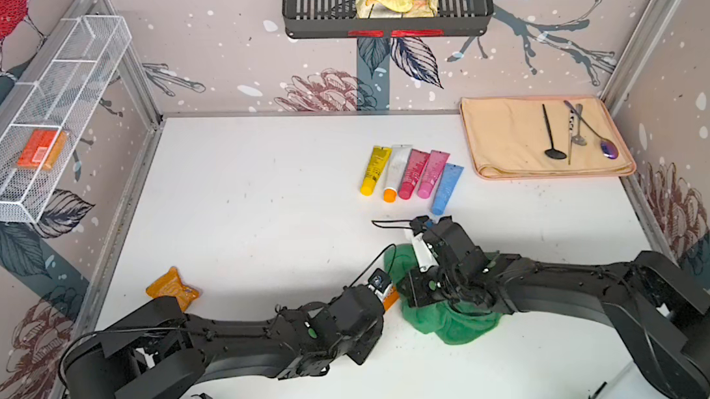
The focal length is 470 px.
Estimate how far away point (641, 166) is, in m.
1.125
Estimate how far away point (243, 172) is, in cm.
109.2
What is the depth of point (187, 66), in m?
1.175
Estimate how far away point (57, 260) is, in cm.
89.4
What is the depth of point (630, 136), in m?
1.163
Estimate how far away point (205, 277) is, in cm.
95.9
